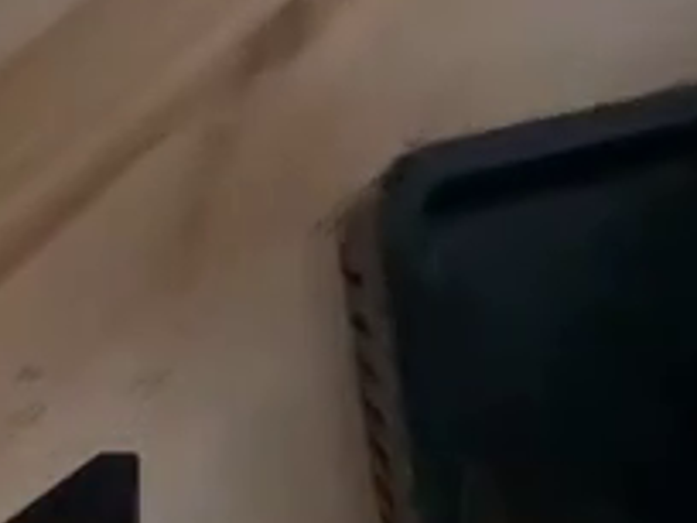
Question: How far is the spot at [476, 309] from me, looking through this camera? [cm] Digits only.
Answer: 17.5

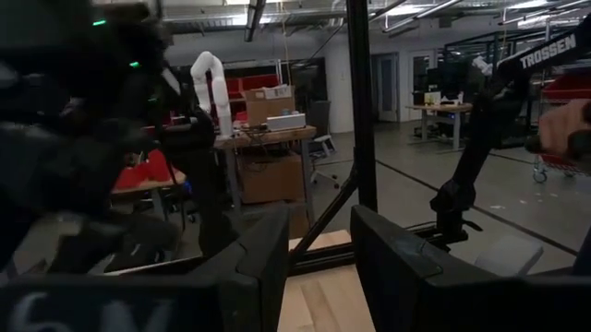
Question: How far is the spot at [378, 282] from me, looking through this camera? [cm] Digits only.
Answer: 8.2

